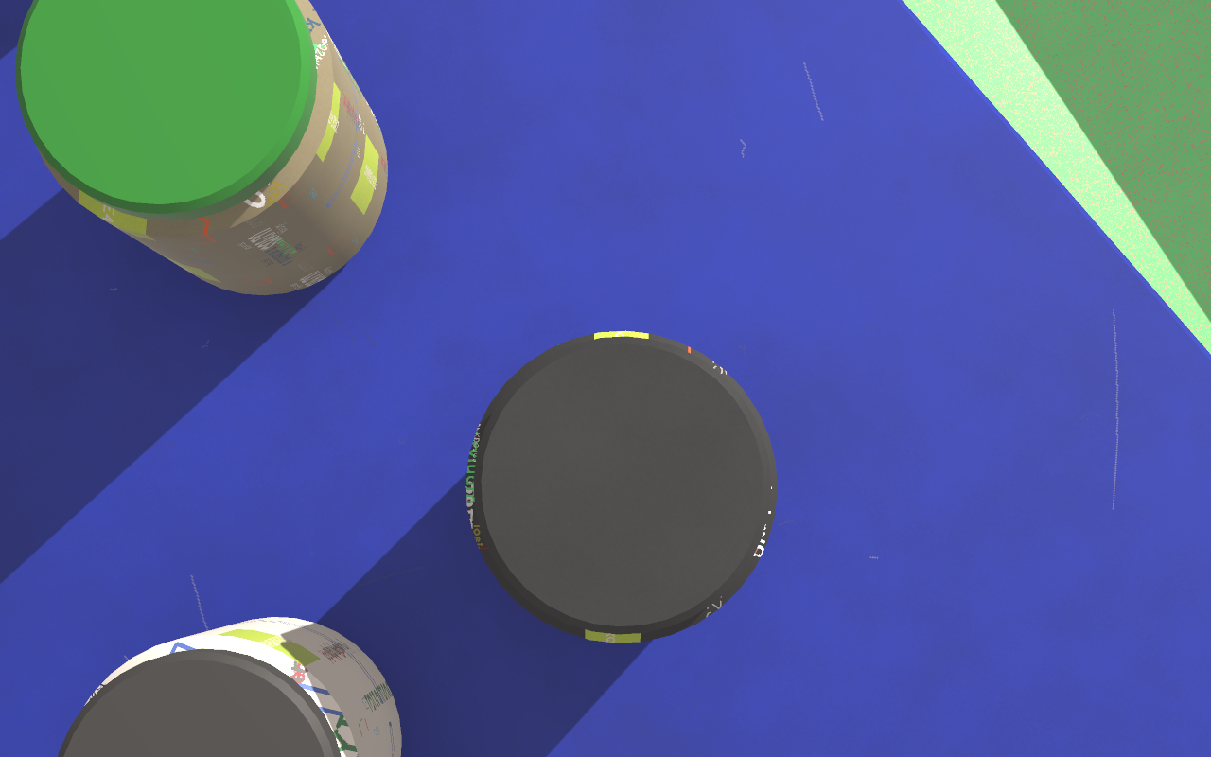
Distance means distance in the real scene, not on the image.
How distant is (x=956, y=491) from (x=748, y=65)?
6.06 inches

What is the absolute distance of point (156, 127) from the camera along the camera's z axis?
473mm

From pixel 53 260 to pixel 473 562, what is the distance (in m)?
0.168

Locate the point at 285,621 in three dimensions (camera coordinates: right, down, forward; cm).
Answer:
(-9.8, 7.4, 58.7)

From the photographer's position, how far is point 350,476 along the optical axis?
2.020 ft

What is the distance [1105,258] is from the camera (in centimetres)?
62.1

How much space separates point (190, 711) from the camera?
485 millimetres

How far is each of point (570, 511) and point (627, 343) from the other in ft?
0.142

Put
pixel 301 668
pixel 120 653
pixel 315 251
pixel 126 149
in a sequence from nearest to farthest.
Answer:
pixel 126 149 → pixel 301 668 → pixel 315 251 → pixel 120 653

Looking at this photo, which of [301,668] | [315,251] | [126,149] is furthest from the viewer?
[315,251]

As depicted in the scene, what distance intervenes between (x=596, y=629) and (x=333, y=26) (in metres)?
0.255

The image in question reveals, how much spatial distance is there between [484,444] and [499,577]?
0.038 meters

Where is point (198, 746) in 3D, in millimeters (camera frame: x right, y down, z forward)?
(-103, 93, 484)

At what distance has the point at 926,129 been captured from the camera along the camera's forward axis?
0.624 metres

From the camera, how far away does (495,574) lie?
48.3 cm

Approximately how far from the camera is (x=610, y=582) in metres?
0.464

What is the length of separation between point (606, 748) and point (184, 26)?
10.49 inches

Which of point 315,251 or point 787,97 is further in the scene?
point 787,97

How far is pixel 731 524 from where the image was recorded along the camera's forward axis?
46.5 centimetres

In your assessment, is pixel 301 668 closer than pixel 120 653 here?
Yes

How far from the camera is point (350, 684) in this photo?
54.2cm

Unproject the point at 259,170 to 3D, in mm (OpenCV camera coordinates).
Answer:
(-86, -51, 474)

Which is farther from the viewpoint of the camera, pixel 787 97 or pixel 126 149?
pixel 787 97
